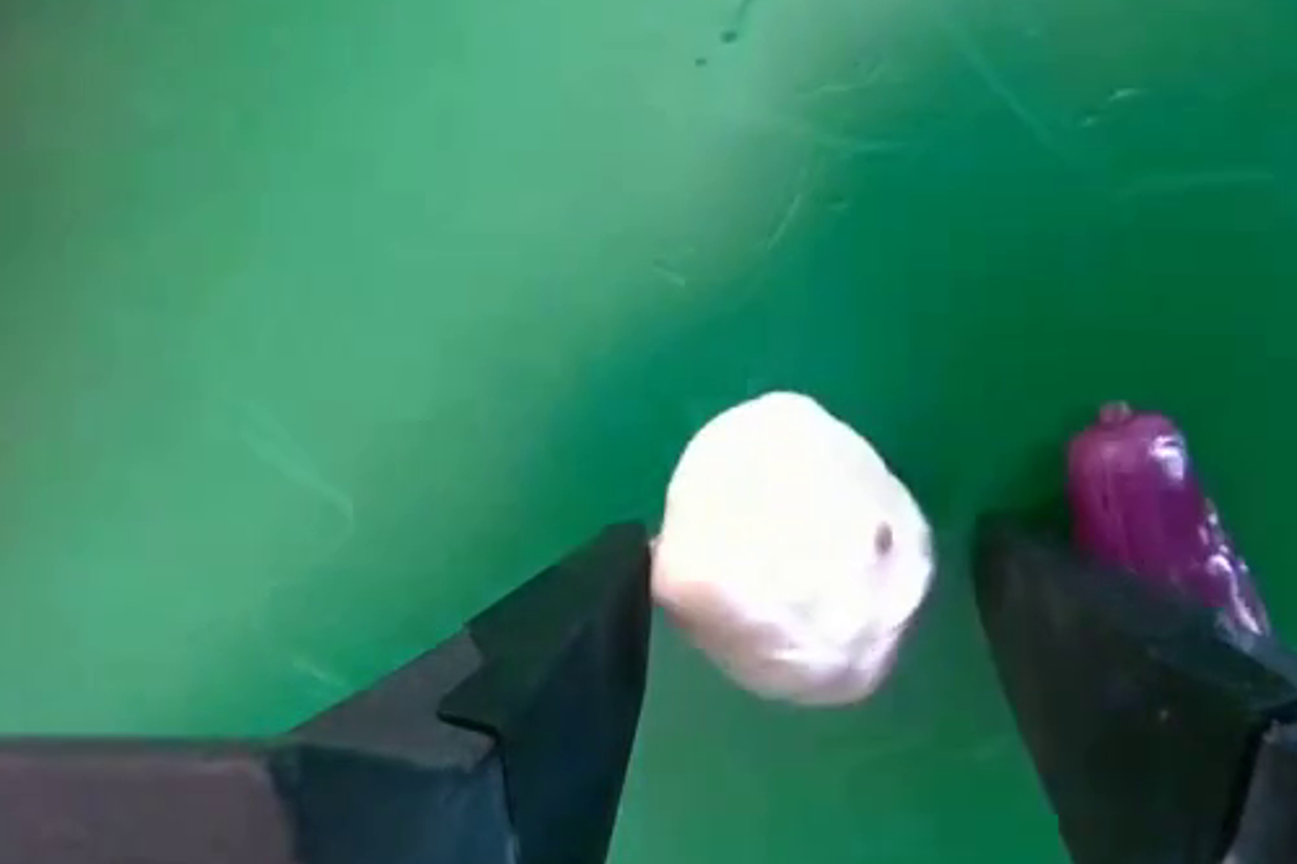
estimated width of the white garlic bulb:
3 cm.
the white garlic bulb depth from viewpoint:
10 cm.
